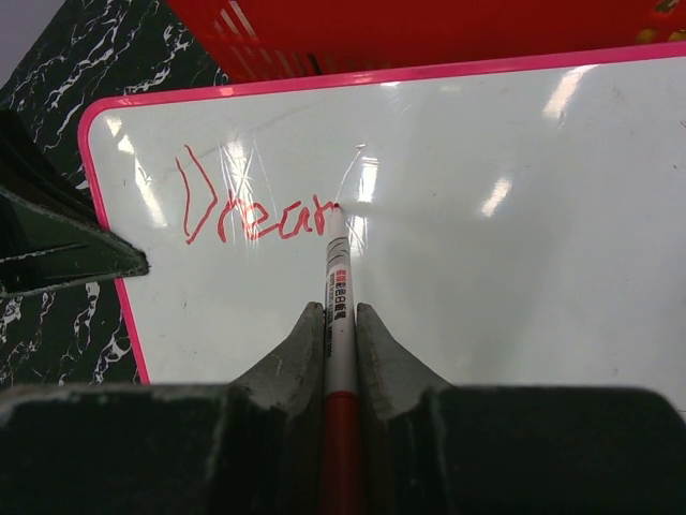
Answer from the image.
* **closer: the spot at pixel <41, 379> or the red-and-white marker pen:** The red-and-white marker pen.
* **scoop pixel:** Scoop not visible.
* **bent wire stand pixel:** Can't see any bent wire stand.
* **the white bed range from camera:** Not in view.
